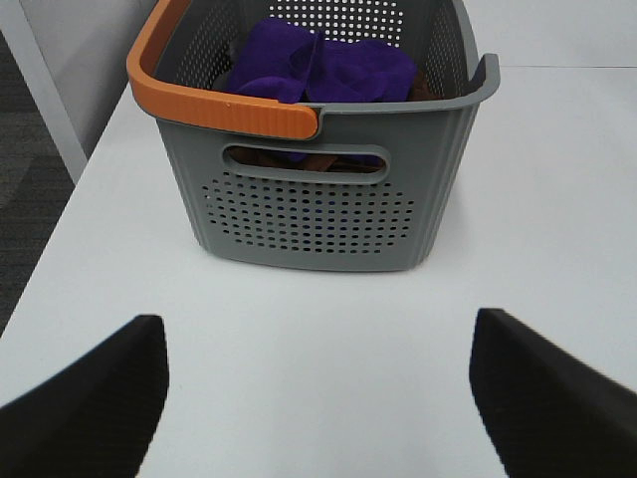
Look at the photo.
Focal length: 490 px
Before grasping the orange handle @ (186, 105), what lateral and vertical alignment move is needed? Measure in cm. The offset is 8.4 cm to the left and 2.6 cm up.
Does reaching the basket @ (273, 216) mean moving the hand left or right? I'm going with left.
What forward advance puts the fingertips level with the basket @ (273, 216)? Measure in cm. 28.2 cm more.
